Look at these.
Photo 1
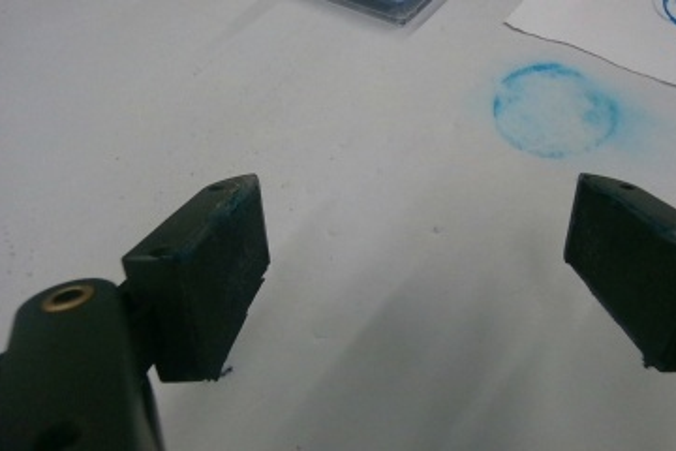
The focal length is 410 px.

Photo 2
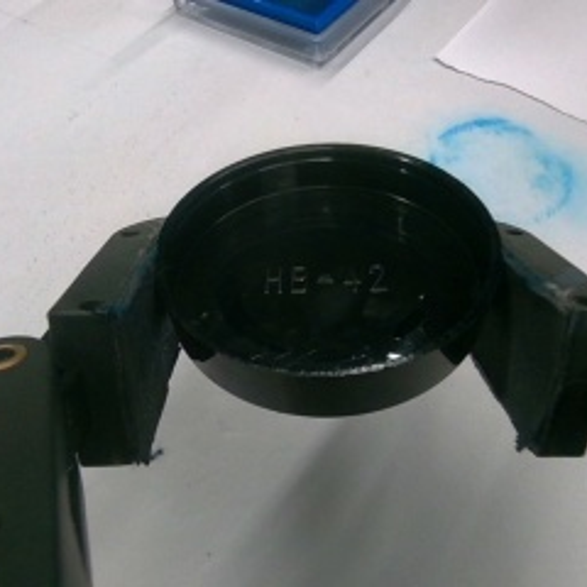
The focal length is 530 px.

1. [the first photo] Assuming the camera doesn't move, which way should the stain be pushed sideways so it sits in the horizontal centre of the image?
Left
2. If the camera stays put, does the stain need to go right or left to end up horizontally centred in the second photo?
Left
